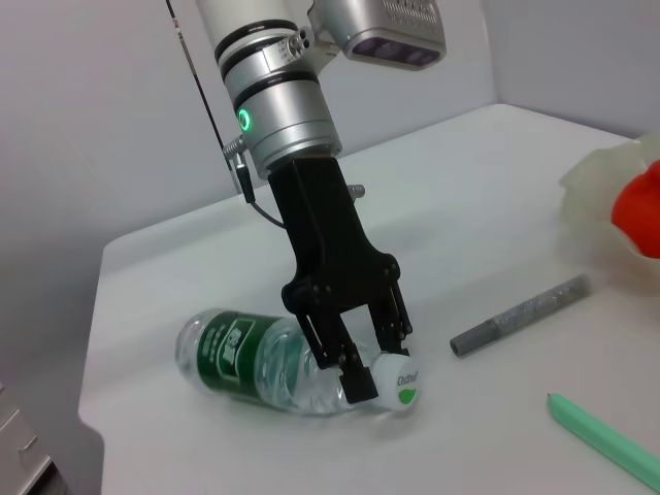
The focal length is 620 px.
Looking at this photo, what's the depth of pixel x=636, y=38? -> Approx. 62.7 cm.
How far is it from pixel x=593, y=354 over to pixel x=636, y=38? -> Approx. 38.7 cm.
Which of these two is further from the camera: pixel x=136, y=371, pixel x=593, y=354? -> Pixel x=136, y=371.
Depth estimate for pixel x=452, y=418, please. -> Approx. 37.6 cm.
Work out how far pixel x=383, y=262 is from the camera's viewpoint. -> Approx. 36.1 cm.
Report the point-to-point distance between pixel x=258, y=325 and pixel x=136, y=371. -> Approx. 16.1 cm.
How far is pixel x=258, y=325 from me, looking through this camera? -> Approx. 41.8 cm.
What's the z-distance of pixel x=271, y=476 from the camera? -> Approx. 37.3 cm.
